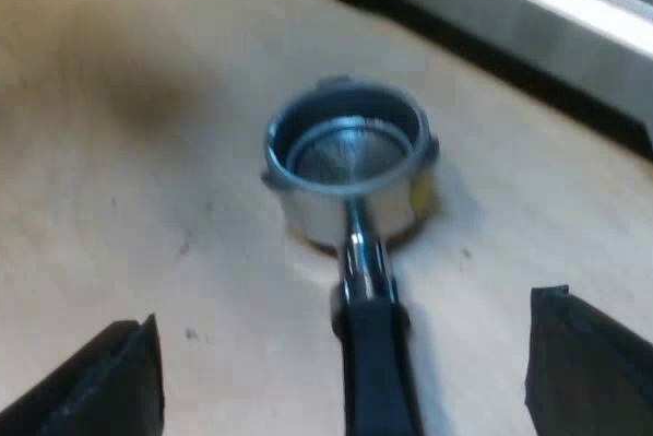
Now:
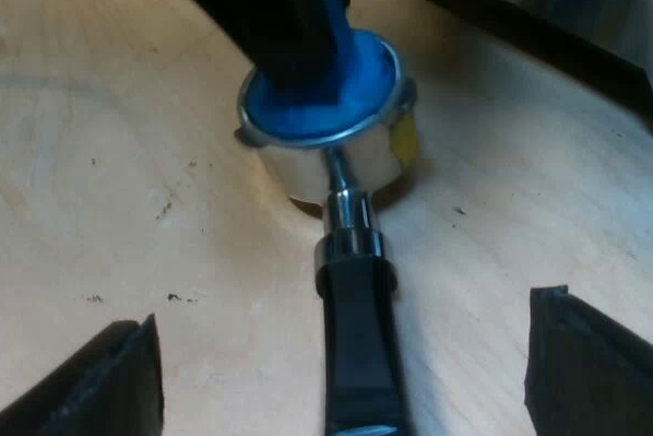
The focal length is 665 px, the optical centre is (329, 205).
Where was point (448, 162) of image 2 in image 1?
[456, 205]
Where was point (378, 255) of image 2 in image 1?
[392, 298]
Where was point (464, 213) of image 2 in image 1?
[472, 255]
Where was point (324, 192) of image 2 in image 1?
[341, 237]
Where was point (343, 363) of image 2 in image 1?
[360, 405]
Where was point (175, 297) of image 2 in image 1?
[193, 336]
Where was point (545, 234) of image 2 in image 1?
[551, 277]
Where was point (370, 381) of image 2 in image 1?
[387, 424]
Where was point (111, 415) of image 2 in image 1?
on the gripper
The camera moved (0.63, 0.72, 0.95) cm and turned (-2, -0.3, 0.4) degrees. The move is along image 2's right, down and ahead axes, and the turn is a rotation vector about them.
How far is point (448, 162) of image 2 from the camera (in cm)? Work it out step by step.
Match in image 1: (456, 205)
Lens distortion: small
With the camera's turn undone = (456, 205) rotated by (2, 0.3, -0.4) degrees = (460, 181)
Disparity in y = 181 - 162 = 19 px
Pixels from centre = 181 - 205 = -24 px
Depth = (focal length * move down - pixels from centre * move ahead) / disparity = (665 * 0.72 - (-24) * 0.95) / 19 = (478.8 - (-22.8)) / 19 = 501.6 / 19 = 26.4 cm
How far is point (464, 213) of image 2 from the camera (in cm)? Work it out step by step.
Match in image 1: (472, 255)
Lens distortion: small
With the camera's turn undone = (472, 255) rotated by (2, 0.3, -0.4) degrees = (476, 231)
Disparity in y = 231 - 213 = 18 px
Pixels from centre = 231 - 205 = 26 px
Depth = (focal length * move down - pixels from centre * move ahead) / disparity = (665 * 0.72 - 26 * 0.95) / 18 = (478.8 - 24.7) / 18 = 454.1 / 18 = 25.2 cm
